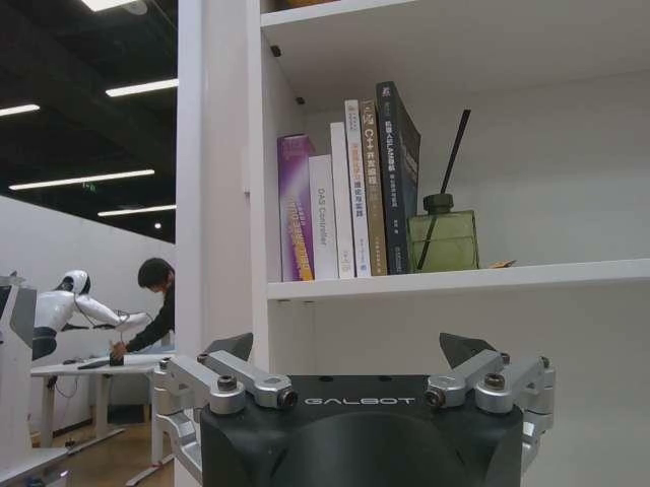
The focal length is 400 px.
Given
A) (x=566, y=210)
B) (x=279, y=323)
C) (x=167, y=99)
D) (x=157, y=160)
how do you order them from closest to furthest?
(x=279, y=323)
(x=566, y=210)
(x=167, y=99)
(x=157, y=160)

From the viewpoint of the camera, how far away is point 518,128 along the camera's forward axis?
2.174 feet

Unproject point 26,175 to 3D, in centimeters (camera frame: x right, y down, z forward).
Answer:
(-473.7, -115.8, 631.9)

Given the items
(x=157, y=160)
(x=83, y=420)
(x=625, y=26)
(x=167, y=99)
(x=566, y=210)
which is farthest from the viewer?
(x=157, y=160)

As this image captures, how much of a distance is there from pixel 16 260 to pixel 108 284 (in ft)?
3.17

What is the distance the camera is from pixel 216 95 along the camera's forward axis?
2.581 feet

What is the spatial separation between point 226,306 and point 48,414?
307.3 centimetres

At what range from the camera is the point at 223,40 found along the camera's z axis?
0.80m

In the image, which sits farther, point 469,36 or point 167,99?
point 167,99

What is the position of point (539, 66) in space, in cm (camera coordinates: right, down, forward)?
(33.4, -28.1, 61.2)

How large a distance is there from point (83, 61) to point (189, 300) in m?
4.76

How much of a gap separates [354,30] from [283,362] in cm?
43.7

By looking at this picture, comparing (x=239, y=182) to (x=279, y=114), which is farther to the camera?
(x=239, y=182)

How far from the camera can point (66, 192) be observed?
648.3 cm

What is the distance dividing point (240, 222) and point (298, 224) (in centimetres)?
24.9

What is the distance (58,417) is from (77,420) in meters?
0.23

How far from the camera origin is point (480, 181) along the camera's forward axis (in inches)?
26.11

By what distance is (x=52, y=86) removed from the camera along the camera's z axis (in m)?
4.01

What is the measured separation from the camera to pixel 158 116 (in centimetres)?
537.4

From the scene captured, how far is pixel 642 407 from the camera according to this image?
572mm

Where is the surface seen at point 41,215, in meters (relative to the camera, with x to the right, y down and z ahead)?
(-2.627, -0.297, 3.680)

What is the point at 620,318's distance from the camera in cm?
59.3

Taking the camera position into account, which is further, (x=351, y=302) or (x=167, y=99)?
(x=167, y=99)
